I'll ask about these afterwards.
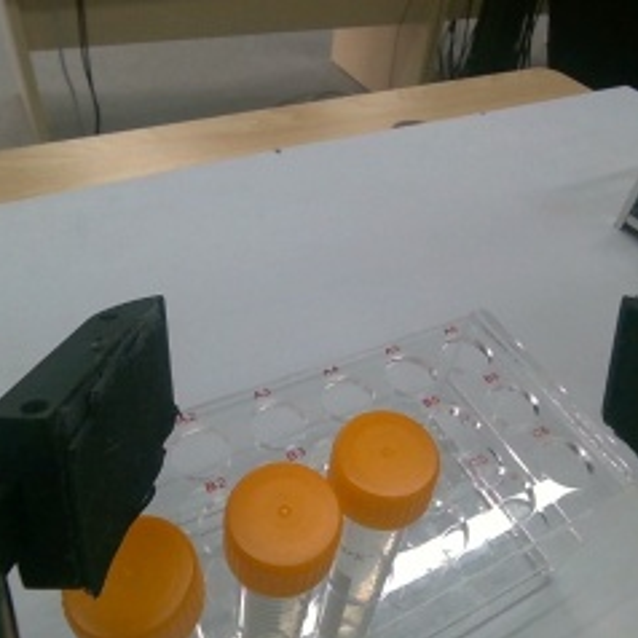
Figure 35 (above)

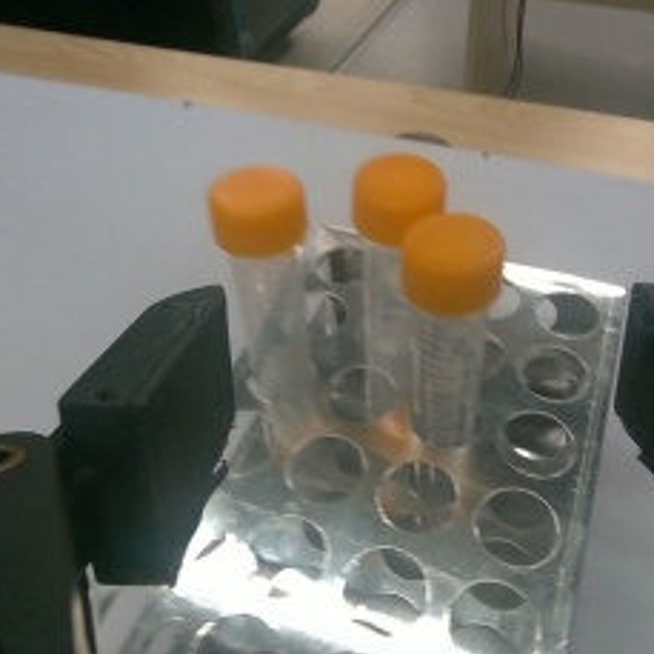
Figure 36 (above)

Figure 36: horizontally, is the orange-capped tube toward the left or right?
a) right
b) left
a
